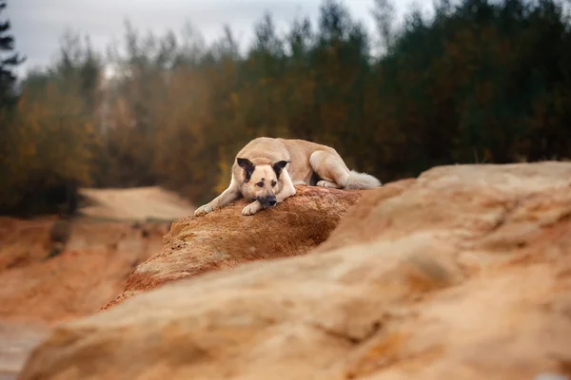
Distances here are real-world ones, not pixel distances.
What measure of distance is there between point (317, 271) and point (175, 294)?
0.73 meters

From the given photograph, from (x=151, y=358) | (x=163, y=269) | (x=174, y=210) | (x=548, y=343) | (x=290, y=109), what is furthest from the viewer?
(x=174, y=210)

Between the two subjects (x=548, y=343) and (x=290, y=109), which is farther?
(x=290, y=109)

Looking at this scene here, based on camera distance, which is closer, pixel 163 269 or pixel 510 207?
pixel 510 207

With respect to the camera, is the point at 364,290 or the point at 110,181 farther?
the point at 110,181

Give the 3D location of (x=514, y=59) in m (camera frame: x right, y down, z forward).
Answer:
(6.89, -3.94, 21.70)

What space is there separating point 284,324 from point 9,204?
24.2 metres

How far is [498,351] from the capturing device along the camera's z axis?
2.63m

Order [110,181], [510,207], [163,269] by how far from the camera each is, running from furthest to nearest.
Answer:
[110,181], [163,269], [510,207]

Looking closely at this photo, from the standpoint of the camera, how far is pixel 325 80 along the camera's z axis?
85.7 ft

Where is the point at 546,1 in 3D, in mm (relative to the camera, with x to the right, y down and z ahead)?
(8333, -6026, 22984)

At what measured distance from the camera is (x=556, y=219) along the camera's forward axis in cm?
363

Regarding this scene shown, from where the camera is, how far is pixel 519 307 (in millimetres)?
2910

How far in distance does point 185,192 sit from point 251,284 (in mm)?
30286

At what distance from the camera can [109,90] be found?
43000 millimetres

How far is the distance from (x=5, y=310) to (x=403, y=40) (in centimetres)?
1609

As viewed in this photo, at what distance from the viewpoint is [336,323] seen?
3.25 m

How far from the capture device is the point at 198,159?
32219 millimetres

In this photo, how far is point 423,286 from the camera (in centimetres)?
337

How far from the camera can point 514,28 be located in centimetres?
2316

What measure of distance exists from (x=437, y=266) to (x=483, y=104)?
748 inches

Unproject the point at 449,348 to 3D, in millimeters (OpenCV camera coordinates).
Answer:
(629, 607, 2760)

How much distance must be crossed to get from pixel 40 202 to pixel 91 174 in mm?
8568
